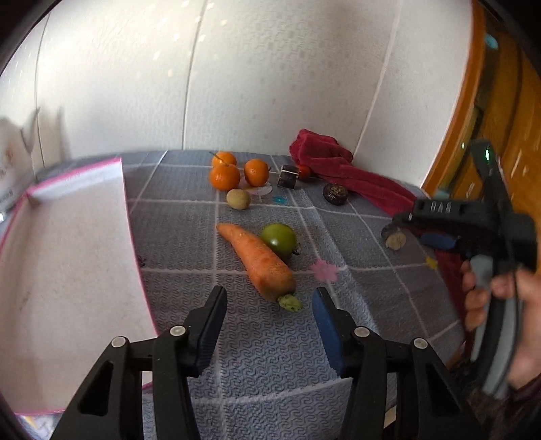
Input: Is the claim 'the oranges is nearer the camera than the carrot' false? Format: JSON
Output: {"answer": "yes"}
Input: Suppose the oranges and the carrot were shifted, keeping their distances from the camera, so it looked straight through both. Which would be at the back, the oranges or the carrot? Format: JSON
Output: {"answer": "the oranges"}
